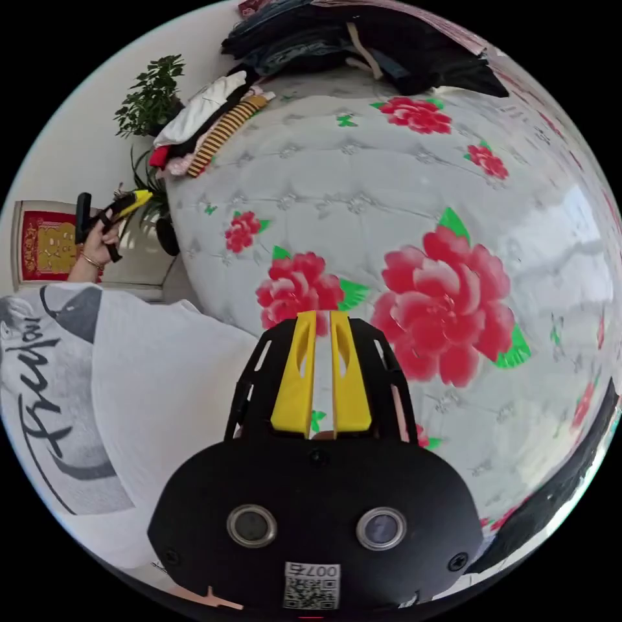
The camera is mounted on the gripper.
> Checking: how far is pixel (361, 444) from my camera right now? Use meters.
0.047m
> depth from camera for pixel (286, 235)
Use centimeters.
23.7cm
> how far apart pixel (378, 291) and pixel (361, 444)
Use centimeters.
17.1cm
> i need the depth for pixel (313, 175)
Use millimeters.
229mm
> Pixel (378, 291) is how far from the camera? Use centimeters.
19.3cm
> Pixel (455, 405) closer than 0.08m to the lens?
no
